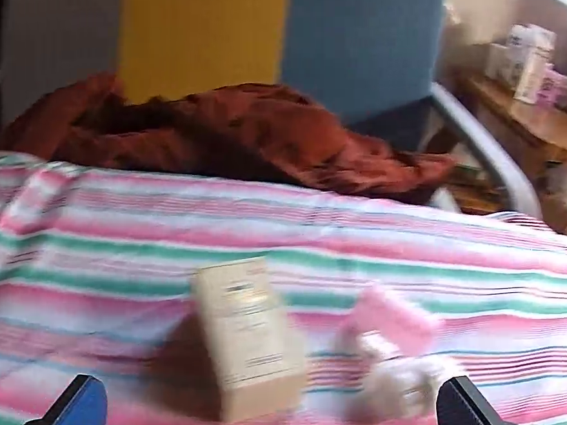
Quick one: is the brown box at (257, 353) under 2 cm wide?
No

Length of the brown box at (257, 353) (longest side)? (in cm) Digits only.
10.3

